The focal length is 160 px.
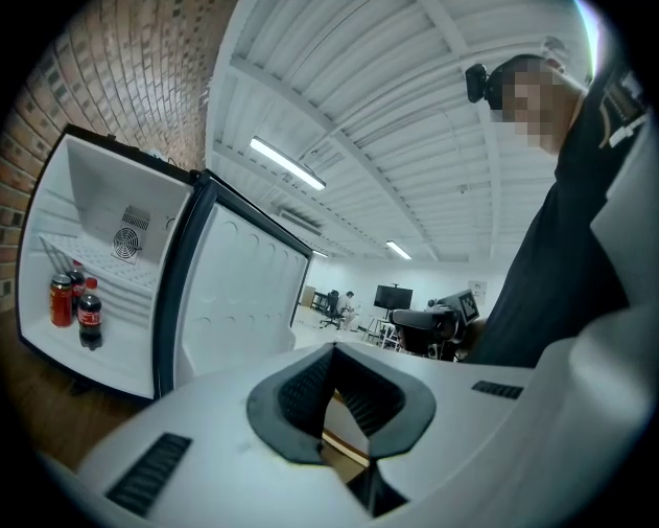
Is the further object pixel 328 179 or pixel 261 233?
pixel 328 179

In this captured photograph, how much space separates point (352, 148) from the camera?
1.744m

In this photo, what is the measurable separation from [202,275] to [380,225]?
13.209ft

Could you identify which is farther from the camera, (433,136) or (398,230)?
(398,230)

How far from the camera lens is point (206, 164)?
7.088 feet

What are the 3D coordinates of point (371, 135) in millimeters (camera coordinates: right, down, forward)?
(508, -1578, 1576)

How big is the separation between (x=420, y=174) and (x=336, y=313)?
4.131 meters

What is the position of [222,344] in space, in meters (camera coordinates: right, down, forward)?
(-0.230, 0.174, 0.282)

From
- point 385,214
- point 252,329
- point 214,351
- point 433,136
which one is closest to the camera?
point 214,351

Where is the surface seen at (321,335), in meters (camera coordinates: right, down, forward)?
(-0.202, 1.706, 3.587)

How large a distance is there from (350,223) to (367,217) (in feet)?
1.997

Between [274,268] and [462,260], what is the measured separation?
5323mm

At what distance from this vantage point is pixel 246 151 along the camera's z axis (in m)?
2.293

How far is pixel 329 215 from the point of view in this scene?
381.3 cm

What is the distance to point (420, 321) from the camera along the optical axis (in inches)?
9.55

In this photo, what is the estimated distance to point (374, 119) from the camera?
1.358m

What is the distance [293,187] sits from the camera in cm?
313.8

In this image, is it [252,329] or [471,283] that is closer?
[252,329]

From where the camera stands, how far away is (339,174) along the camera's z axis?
2.444 metres

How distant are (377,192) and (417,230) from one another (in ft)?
4.248

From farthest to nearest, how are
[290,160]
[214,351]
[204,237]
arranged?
[290,160] > [214,351] > [204,237]

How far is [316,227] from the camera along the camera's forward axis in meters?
5.117

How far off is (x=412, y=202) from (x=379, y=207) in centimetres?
68.5
